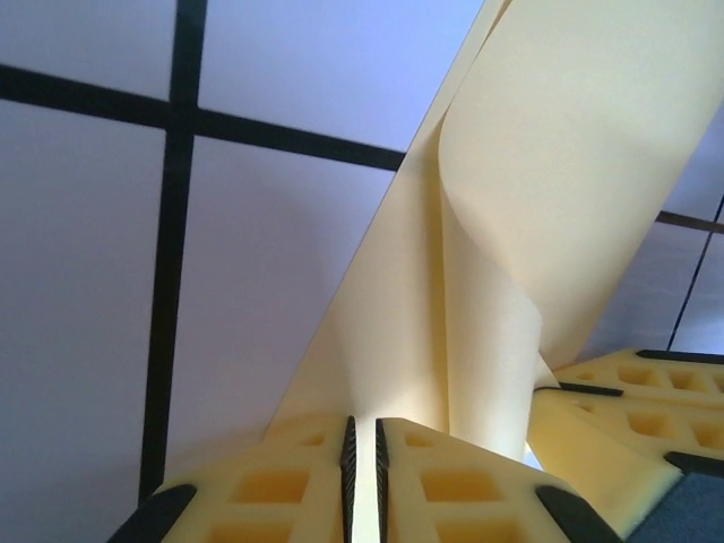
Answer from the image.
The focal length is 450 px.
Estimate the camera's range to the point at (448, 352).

About 10.6 centimeters

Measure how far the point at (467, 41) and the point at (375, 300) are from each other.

About 5.4 centimeters

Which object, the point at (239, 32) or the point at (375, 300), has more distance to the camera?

The point at (375, 300)

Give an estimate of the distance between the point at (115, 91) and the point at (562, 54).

About 9.3 centimeters

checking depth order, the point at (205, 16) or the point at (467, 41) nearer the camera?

The point at (205, 16)

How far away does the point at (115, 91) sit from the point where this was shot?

About 5.8 centimeters

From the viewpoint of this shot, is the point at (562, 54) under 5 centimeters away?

No

